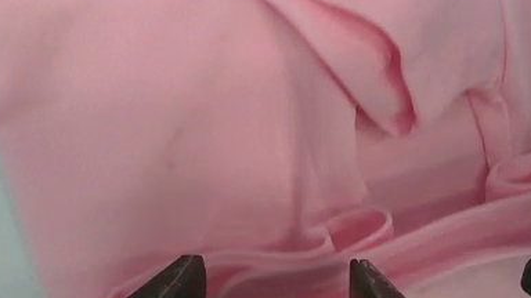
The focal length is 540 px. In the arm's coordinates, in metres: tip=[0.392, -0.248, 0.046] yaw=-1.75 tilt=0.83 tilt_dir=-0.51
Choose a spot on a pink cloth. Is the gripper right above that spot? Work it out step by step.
Pink cloth: pixel (280, 62)
Going straight down, the gripper lands at: (262, 259)
Error right in the image ≈ 0.011 m
Error up in the image ≈ 0.061 m
Image right, in the arm's axes = (cos(yaw), sin(yaw)) = (cos(-1.75), sin(-1.75)) = (-0.178, -0.984)
Image up, in the arm's axes = (-sin(yaw), cos(yaw)) = (0.984, -0.178)
Move = error right × image right + error up × image up = 0.011 × (-0.178, -0.984) + 0.061 × (0.984, -0.178) = (0.058, -0.022) m
Goal = tip + move = (0.392, -0.248) + (0.058, -0.022) = (0.450, -0.270) m
Distance to move = √(0.058² + (-0.022)²) = 0.062 m
Lined up (within 0.02 m)? 0.062 ≥ 0.02, so no
